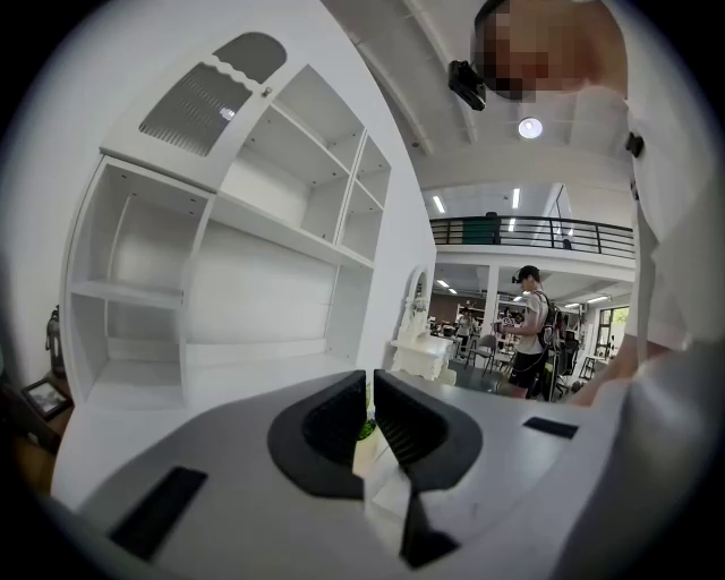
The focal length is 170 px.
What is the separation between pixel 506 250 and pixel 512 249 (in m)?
0.137

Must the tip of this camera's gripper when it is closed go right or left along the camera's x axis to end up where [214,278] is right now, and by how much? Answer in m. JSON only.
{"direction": "left", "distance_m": 0.541}

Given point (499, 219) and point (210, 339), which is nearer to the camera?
point (210, 339)

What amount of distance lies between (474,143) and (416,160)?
6.081 feet

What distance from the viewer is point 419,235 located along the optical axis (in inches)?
74.87

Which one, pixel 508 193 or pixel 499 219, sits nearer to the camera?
pixel 499 219

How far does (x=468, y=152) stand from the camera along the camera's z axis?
12.293ft

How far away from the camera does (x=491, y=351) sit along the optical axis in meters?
2.871

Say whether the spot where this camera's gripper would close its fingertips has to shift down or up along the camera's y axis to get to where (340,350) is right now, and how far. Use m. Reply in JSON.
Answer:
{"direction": "down", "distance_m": 0.281}

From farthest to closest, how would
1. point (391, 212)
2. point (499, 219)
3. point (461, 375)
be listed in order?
point (499, 219) > point (461, 375) > point (391, 212)

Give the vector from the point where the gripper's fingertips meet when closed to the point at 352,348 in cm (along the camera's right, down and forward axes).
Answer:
(-7.5, 25.2, 72.9)

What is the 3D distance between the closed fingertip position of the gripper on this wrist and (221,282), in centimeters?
66.4

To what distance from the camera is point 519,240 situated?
10.428 ft

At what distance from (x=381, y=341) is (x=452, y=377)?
105.4 cm

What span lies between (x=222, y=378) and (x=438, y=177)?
583.2 cm

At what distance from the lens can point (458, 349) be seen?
3855mm

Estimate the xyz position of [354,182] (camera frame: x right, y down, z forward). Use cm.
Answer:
(-5.0, -43.6, 64.0)

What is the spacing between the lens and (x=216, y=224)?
0.464 meters

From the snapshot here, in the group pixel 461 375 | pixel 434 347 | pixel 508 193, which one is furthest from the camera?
pixel 508 193

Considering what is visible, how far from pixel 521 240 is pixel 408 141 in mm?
4031

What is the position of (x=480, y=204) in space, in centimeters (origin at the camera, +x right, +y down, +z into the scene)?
(351.8, -257.8, 436.6)

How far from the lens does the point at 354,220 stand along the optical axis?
947 mm

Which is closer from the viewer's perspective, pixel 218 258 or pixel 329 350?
pixel 218 258

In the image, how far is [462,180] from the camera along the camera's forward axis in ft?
12.837

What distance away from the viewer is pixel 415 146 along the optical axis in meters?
4.089

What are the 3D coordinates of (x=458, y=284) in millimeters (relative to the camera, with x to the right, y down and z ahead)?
(3120, -117, 5389)

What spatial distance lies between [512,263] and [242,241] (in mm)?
4493
